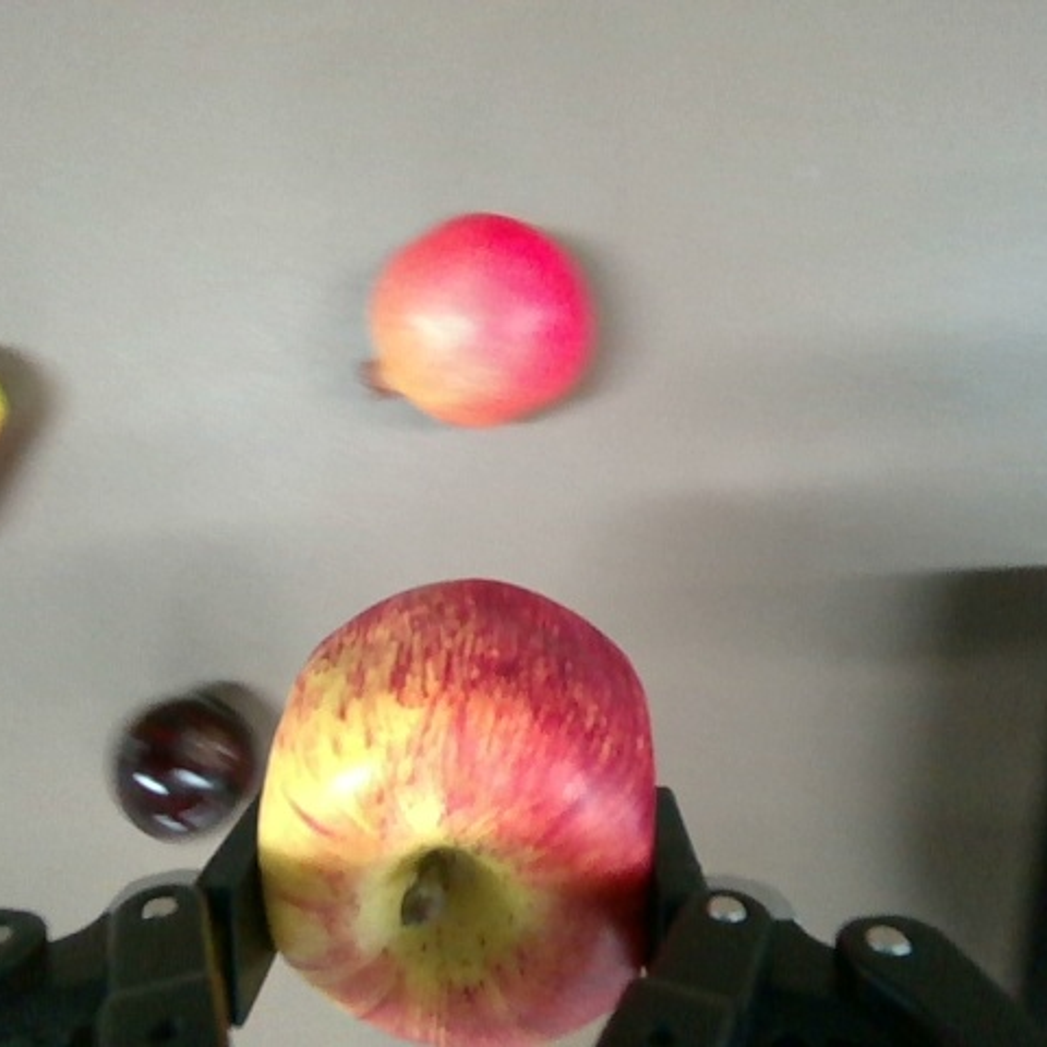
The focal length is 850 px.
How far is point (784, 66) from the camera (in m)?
0.319
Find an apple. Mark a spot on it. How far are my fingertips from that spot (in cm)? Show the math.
Where the fingertips would meet: pixel (464, 852), depth: about 16.4 cm
Apple: pixel (459, 797), depth: about 11.7 cm
Ahead = object depth - fingertip depth = 11.7 - 16.4 = -4.7 cm
Right of the fingertips: about 0.2 cm
Down from the fingertips: about -2.6 cm
Distance = sqrt(ahead^2 + right^2 + down^2) = sqrt((-4.7)^2 + 0.2^2 + (-2.6)^2) = 5.4 cm
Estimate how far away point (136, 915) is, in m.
0.111
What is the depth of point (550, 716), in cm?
12.3
